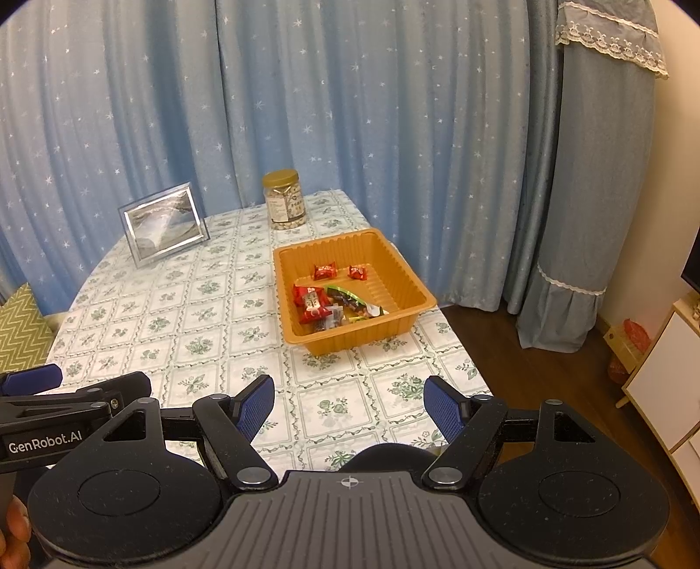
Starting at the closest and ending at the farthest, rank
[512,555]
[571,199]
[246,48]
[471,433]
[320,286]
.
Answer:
1. [512,555]
2. [471,433]
3. [320,286]
4. [246,48]
5. [571,199]

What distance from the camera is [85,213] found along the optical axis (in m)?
0.86

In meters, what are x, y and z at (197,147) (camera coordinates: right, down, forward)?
(-0.462, -0.476, 0.843)

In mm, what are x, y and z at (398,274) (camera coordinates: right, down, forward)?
(83, -48, 540)

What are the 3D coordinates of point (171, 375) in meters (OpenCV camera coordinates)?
(-0.285, 0.115, 0.463)

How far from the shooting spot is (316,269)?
0.63m

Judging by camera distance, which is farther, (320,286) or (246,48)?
(246,48)

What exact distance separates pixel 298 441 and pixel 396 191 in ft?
3.40

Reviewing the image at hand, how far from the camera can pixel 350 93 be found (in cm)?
92.9

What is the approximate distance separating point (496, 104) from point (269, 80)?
0.86 m

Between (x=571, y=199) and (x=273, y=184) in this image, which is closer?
(x=273, y=184)

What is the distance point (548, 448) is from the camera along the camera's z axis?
5.9cm

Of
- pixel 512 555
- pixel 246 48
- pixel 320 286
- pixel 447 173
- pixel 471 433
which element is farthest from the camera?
pixel 447 173

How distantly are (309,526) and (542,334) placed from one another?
5.204 ft

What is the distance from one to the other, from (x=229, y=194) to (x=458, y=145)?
2.812ft

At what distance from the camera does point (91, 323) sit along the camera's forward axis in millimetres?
582

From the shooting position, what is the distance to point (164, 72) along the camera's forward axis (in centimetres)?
71.0

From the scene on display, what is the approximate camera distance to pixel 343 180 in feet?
3.49

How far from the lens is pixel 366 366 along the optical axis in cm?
45.3

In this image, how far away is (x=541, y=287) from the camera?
49.79 inches

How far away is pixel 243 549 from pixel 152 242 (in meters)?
0.88

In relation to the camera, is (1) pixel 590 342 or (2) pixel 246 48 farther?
(1) pixel 590 342

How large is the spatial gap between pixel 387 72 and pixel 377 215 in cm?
55.4
